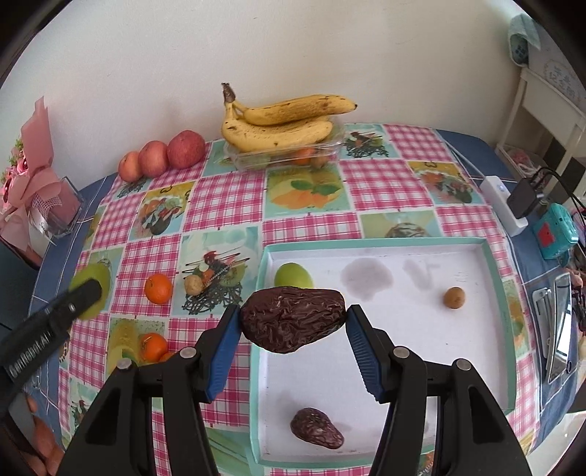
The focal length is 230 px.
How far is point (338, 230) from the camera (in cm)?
27.1
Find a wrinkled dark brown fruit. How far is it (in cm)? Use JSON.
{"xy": [281, 319], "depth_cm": 9.8}
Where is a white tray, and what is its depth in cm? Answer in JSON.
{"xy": [320, 375], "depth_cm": 19.3}
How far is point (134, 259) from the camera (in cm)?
28.9
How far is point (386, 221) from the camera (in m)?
0.27
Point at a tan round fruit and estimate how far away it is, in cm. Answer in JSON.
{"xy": [454, 298], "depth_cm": 19.3}
